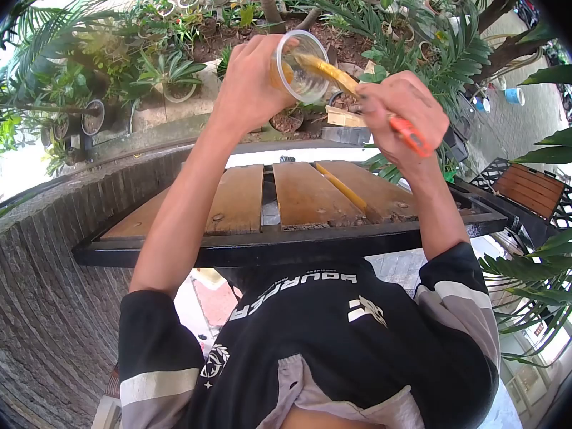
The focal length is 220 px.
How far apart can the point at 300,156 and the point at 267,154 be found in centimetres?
14.8

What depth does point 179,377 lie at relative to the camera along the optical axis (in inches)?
6.36

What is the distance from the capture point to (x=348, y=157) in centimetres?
91.0

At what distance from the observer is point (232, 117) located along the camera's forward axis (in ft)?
0.663

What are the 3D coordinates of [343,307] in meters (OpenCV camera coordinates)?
(0.064, 0.100, 0.218)

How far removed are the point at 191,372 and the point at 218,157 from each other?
0.776 feet

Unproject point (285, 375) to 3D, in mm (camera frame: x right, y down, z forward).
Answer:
(2, 146, 160)

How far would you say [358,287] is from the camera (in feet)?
0.880

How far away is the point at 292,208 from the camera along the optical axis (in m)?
0.385

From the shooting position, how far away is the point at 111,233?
31.0cm

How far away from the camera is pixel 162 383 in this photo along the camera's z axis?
141 mm

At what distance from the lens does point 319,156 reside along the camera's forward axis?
94.3cm

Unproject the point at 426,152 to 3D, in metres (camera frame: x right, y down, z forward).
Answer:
(0.109, -0.048, 0.139)

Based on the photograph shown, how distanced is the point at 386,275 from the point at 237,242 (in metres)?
1.726

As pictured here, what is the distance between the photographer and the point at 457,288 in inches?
7.67
